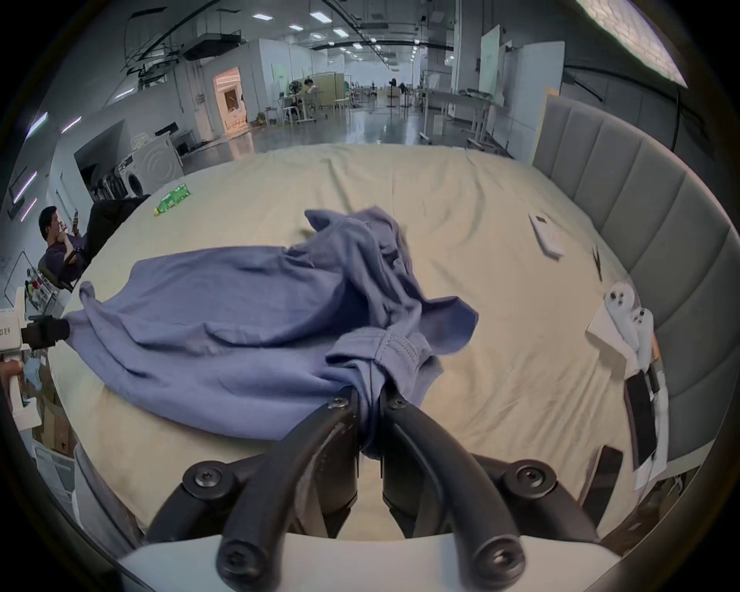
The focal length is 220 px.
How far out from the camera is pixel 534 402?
184 mm

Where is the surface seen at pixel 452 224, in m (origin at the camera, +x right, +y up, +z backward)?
(0.149, 0.130, -0.365)

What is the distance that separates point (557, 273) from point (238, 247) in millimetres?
564

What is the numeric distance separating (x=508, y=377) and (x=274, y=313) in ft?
0.956

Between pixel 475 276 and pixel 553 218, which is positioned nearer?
pixel 475 276

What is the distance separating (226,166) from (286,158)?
1.189 feet

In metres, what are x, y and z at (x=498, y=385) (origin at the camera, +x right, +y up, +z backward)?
(0.141, -0.098, -0.201)

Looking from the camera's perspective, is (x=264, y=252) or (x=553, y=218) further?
(x=553, y=218)

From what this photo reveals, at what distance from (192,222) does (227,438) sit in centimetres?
53.8

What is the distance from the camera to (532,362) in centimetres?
21.2

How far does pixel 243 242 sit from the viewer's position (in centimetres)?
35.3

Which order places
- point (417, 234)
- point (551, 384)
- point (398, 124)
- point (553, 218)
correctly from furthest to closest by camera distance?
1. point (398, 124)
2. point (553, 218)
3. point (417, 234)
4. point (551, 384)

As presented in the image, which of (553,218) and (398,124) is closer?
(553,218)

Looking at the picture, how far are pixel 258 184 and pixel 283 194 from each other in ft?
0.496

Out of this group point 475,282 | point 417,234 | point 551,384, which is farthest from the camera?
point 417,234

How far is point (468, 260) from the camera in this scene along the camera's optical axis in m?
0.311

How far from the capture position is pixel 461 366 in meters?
0.218

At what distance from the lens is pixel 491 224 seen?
36.9cm

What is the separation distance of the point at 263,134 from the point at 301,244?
540.0cm

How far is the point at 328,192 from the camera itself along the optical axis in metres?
0.447

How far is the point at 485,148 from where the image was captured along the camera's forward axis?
239.7 centimetres

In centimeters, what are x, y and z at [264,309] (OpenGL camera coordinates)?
(-13.7, -1.7, -26.3)

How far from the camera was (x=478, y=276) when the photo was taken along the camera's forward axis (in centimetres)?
29.2
